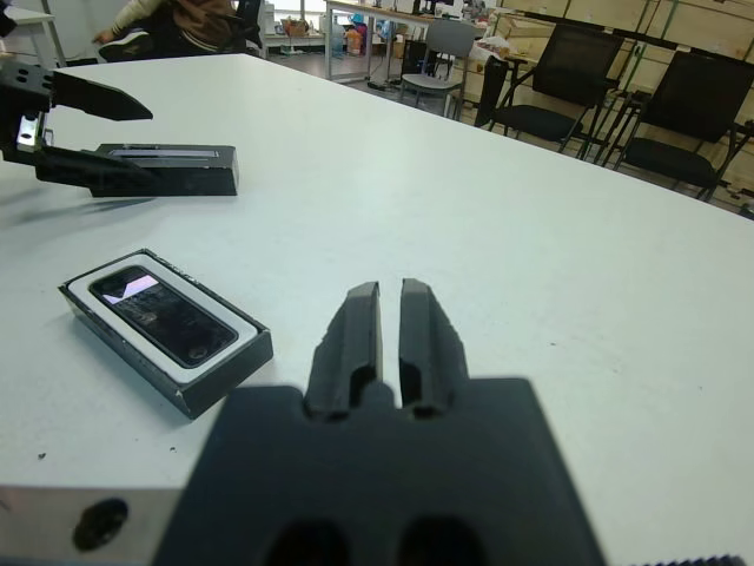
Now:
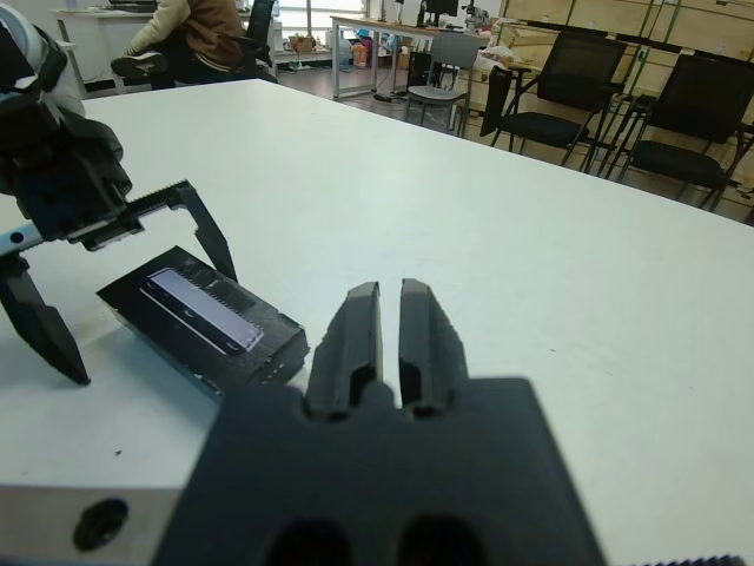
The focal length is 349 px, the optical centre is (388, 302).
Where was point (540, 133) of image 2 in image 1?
[534, 127]
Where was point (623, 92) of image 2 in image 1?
[618, 88]
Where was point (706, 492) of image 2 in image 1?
[719, 500]
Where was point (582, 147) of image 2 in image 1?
[575, 143]
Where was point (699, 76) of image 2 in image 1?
[694, 73]
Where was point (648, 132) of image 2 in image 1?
[641, 129]
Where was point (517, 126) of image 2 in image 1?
[512, 119]
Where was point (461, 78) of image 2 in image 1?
[456, 68]
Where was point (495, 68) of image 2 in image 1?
[491, 59]
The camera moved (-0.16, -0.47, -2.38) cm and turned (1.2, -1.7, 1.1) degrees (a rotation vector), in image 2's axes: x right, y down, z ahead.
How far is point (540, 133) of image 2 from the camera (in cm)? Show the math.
Match in image 1: (534, 127)
Lens distortion: small
With the camera's turn undone = (534, 127) rotated by (-1.2, 1.7, -1.1) degrees = (541, 131)
Disparity in y = 131 - 133 = -2 px, too small to triangulate
Depth by eye ≈ 196.2 cm
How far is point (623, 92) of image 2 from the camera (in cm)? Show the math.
Match in image 1: (618, 88)
Lens distortion: small
With the camera's turn undone = (618, 88) rotated by (-1.2, 1.7, -1.1) degrees = (626, 89)
Disparity in x = 626 - 623 = 3 px, too small to triangulate
Depth by eye ≈ 203.2 cm
